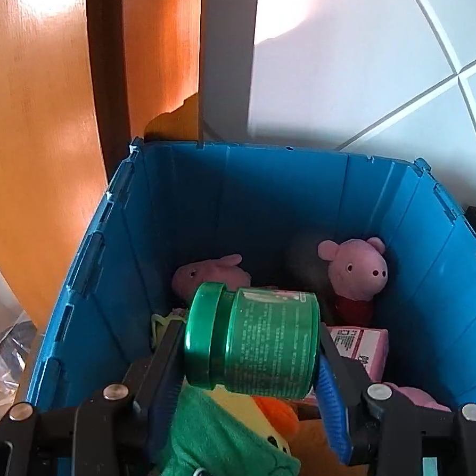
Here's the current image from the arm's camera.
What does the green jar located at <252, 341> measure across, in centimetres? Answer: ~4.2 cm
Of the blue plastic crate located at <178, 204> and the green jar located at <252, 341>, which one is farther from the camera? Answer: the blue plastic crate
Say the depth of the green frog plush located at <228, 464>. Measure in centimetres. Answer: ~16.0 cm
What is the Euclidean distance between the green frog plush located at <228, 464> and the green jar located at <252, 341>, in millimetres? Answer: ~116 mm
